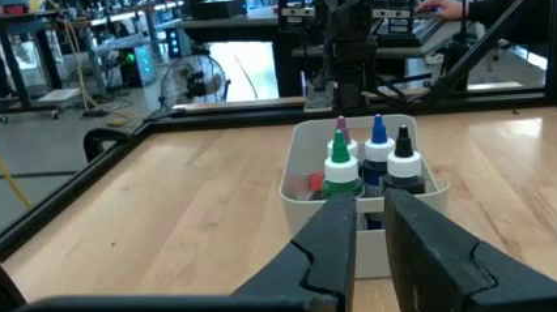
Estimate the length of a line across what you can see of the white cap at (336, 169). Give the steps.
Actual size ≈ 2.7 cm
Edge pixels: (324, 169), (357, 169)
Size in the image = 357 − 324 = 33 px
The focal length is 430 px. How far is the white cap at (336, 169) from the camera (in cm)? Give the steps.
Depth = focal length × actual size ÷ size in the image = 430 × 2.7 ÷ 33 = 35.2 cm
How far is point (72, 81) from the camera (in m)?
4.132
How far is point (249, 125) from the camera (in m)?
0.749
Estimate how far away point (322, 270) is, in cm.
6.5
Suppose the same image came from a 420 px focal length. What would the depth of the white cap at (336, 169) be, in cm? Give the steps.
Depth = focal length × actual size ÷ size in the image = 420 × 2.7 ÷ 33 = 34.4 cm
